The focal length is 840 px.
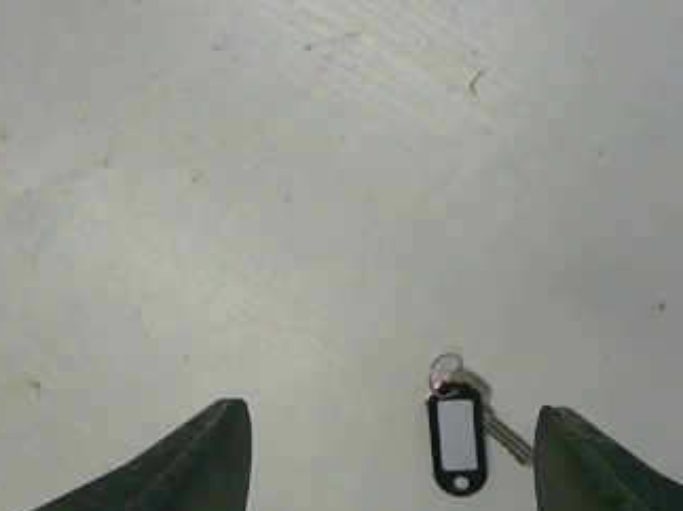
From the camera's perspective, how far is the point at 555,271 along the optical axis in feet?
1.048

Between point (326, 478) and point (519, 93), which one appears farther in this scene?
point (326, 478)

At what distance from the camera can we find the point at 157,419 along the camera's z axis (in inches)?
14.03

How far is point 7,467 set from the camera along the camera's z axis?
37.2cm

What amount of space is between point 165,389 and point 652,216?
0.687 feet

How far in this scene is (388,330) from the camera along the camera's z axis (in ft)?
1.096

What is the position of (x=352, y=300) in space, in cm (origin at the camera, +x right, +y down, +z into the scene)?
(0.5, 1.9, 33.6)

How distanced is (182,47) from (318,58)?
5.4 cm

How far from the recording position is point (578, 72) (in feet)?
1.023

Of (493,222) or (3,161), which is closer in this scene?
(493,222)

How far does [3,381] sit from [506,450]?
21.8 cm

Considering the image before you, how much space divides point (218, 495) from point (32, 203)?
263 mm

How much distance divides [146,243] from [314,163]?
7.7 cm

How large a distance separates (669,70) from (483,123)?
71 mm

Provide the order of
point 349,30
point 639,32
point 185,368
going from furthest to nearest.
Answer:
point 185,368
point 349,30
point 639,32

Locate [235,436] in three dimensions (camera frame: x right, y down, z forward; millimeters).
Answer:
(-18, 30, 139)

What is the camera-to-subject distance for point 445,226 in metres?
0.326

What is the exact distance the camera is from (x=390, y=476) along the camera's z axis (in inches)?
13.35

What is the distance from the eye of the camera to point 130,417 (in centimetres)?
35.9

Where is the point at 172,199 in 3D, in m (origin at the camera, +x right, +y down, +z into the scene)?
(-0.068, -0.022, 0.346)

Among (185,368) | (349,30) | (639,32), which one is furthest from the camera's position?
(185,368)

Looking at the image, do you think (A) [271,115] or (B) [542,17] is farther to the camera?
(A) [271,115]

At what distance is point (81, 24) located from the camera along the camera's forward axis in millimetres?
347
